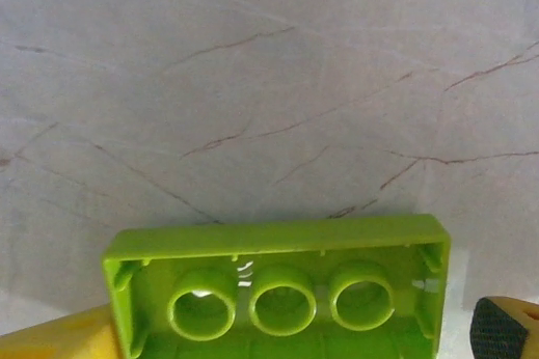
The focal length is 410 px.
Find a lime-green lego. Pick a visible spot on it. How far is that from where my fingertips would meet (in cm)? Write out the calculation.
Where the fingertips would meet: at (311, 321), depth: about 9.3 cm
Lime-green lego: at (216, 301), depth: about 8.4 cm
Ahead = object depth - fingertip depth = 8.4 - 9.3 = -0.9 cm
Right of the fingertips: about -2.0 cm
Down from the fingertips: about -0.7 cm
Total distance = sqrt(ahead^2 + right^2 + down^2) = sqrt((-0.9)^2 + (-2.0)^2 + (-0.7)^2) = 2.3 cm
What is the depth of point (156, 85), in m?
0.08
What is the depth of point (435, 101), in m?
0.08
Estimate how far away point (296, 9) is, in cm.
7.3
